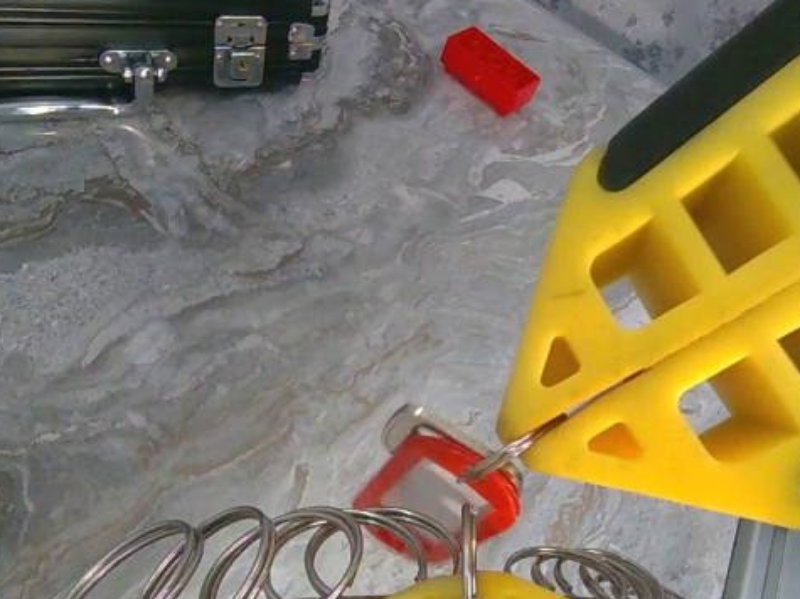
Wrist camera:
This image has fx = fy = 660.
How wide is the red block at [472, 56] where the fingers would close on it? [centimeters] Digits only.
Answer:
3.8
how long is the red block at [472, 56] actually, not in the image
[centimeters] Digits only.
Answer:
6.9
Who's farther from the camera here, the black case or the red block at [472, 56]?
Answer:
red block
